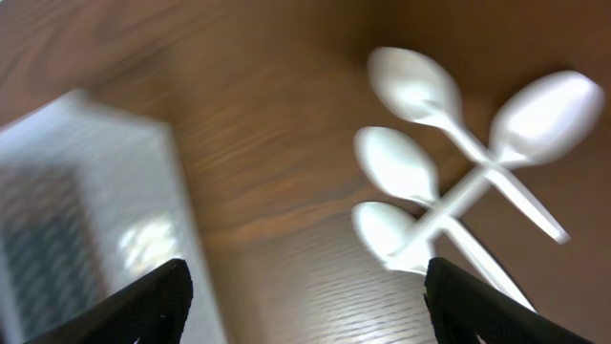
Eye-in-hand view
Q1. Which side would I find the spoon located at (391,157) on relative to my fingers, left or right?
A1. right

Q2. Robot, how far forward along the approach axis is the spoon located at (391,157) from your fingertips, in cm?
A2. 14.1 cm

